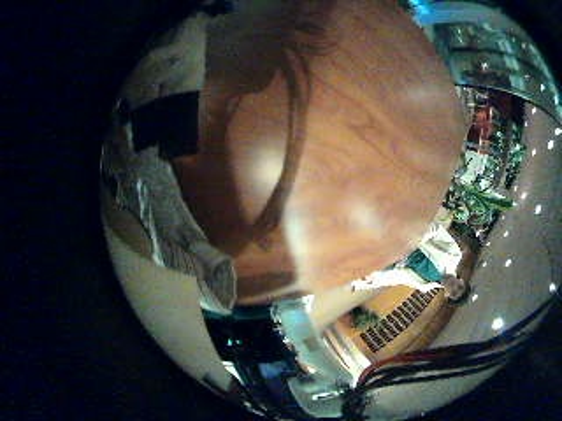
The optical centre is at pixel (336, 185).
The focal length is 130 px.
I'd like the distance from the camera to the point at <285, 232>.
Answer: 14.5 cm, roughly.
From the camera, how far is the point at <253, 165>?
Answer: Estimated at 10.4 cm.
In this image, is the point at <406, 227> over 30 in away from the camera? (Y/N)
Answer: N.
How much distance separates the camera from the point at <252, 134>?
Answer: It's 9.3 cm away.
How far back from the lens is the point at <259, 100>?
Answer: Depth: 8.5 cm.
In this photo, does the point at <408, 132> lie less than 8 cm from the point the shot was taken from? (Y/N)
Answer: N.
